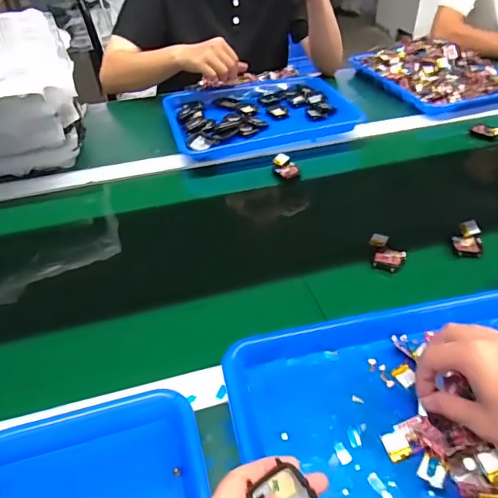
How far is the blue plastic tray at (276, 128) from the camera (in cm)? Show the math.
Endpoints: (171, 132), (359, 108)
Actual size: about 36.4 cm
Size in the image = sqrt((359 - 171)^2 + (132 - 108)^2) = 190 px
Focal length: about 450 px
Depth = focal length * actual size / size in the image = 450 * 36.4 / 190 = 86.2 cm
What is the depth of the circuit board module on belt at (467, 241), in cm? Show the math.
Endpoints: (468, 220), (468, 257)
Actual size: about 4.9 cm
Size in the image = 257 - 220 = 37 px
Depth = focal length * actual size / size in the image = 450 * 4.9 / 37 = 59.6 cm
